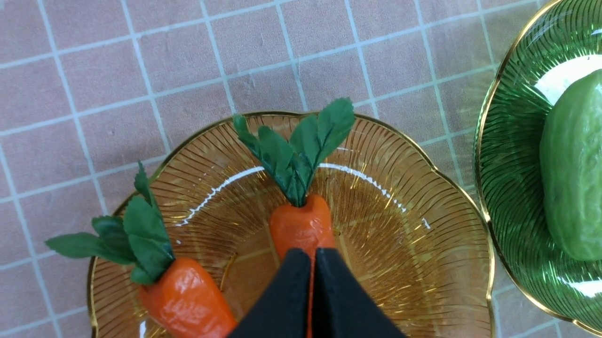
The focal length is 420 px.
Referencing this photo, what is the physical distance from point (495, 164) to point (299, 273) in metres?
0.251

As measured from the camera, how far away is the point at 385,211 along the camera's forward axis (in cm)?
29.0

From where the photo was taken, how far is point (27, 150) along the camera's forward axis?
0.861 ft

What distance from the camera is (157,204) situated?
9.97 inches

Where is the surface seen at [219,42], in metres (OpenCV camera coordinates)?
(-0.055, -0.087, 0.279)

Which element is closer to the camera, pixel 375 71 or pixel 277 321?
pixel 277 321

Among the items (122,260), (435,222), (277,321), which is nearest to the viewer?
(277,321)

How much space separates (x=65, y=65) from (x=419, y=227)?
0.824ft

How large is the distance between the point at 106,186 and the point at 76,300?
0.074 meters

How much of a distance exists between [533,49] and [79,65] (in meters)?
0.299

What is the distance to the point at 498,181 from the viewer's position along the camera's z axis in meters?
0.306

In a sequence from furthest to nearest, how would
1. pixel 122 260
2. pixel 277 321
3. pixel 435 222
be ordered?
pixel 435 222, pixel 122 260, pixel 277 321

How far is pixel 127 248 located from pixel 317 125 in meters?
0.125

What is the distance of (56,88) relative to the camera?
26.4 cm

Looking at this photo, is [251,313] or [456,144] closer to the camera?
[251,313]

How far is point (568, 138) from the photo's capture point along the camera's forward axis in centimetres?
28.4

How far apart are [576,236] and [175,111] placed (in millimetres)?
278

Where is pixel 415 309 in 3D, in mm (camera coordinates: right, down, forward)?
(79, 95, 299)

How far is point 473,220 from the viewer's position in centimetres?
27.4

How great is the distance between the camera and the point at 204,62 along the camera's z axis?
0.278m

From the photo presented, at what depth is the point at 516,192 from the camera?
0.311 metres

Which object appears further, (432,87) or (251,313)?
(432,87)

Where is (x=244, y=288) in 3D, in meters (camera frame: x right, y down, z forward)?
(-0.038, 0.076, 0.281)
